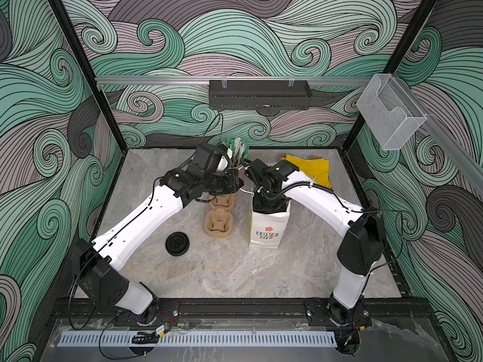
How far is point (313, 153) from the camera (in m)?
1.220
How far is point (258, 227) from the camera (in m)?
0.780
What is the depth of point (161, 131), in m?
1.204
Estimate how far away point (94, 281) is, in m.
0.403
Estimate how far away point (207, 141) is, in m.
1.248
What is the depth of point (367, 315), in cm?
73.9
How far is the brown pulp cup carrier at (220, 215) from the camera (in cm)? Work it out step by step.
Endpoints: (206, 214), (234, 216)
Real size ≈ 11.0 cm
Apparent size = √((234 - 206)² + (216 - 214)²) = 28 px
Focal length ≈ 230 px
Depth = focal length · real size / apparent size = 230 · 11.0 / 28 = 90.4 cm
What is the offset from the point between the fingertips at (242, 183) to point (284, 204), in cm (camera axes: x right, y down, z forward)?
12.0, 6.0, -4.6
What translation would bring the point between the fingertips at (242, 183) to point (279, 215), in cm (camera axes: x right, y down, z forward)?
10.4, 9.3, -4.8
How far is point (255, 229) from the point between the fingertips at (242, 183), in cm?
17.0
